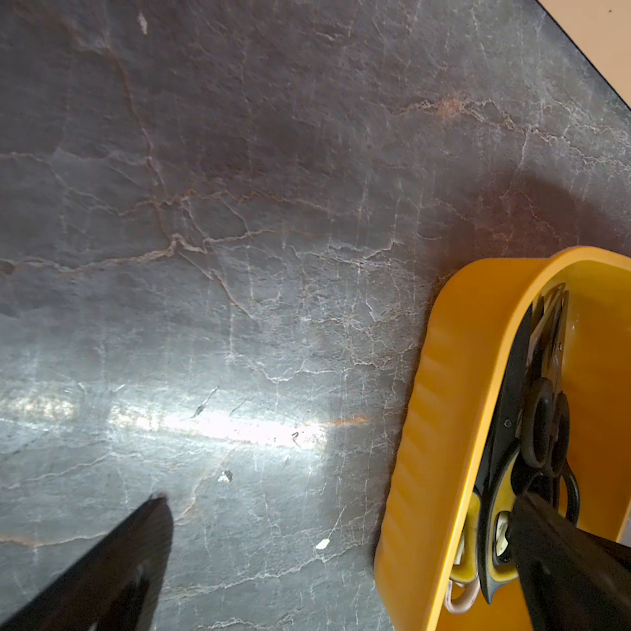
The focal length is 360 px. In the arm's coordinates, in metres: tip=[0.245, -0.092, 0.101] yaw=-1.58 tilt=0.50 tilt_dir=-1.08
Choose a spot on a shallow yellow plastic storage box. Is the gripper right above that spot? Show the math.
Shallow yellow plastic storage box: pixel (627, 305)
Spot straight below the gripper: (261, 381)
Error right in the image ≈ 0.225 m
Error up in the image ≈ 0.023 m
Image right, in the arm's axes = (cos(yaw), sin(yaw)) = (cos(-1.58), sin(-1.58)) = (-0.009, -1.000)
Image up, in the arm's axes = (-sin(yaw), cos(yaw)) = (1.000, -0.009)
Move = error right × image right + error up × image up = 0.225 × (-0.009, -1.000) + 0.023 × (1.000, -0.009) = (0.021, -0.225) m
Target = tip + move = (0.245, -0.092) + (0.021, -0.225) = (0.266, -0.317) m
Length of the move = √(0.021² + (-0.225)²) = 0.226 m
Lined up (within 0.02 m)? 0.226 ≥ 0.02, so no
